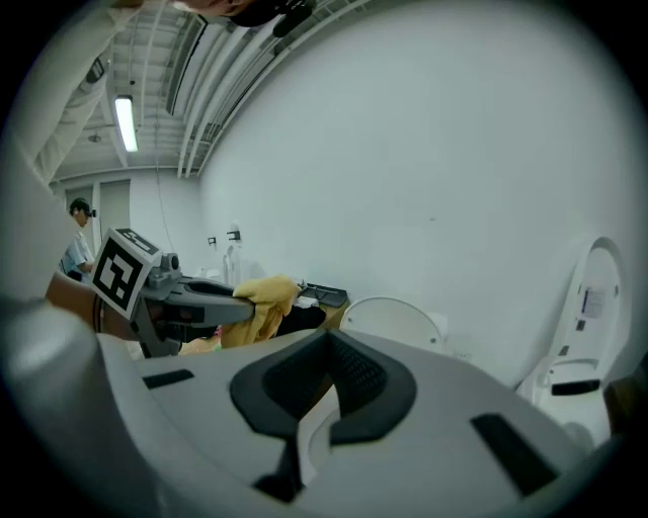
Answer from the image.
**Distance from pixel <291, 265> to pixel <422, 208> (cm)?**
81.5 centimetres

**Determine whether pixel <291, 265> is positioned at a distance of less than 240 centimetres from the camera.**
yes

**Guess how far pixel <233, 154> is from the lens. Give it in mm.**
1335 millimetres

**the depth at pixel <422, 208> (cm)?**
50.0 centimetres

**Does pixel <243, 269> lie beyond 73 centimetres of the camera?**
yes

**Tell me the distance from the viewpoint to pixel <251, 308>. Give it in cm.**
17.2 centimetres

